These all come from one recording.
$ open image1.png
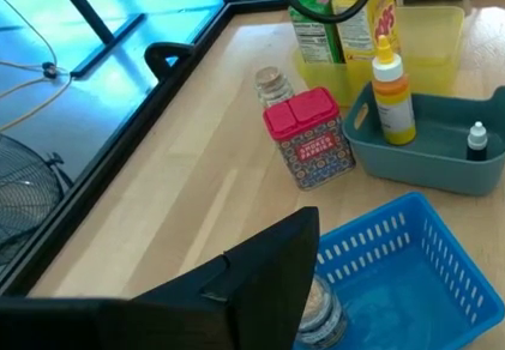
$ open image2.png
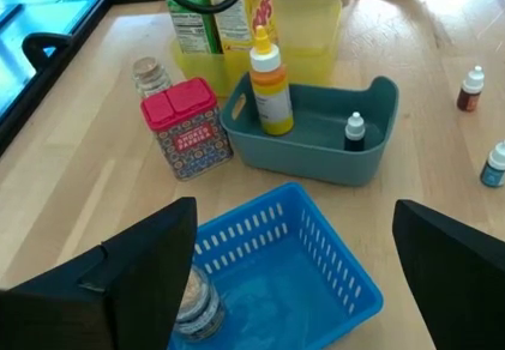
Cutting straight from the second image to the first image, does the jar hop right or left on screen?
right
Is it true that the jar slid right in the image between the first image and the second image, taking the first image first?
no
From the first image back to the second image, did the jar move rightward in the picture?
no
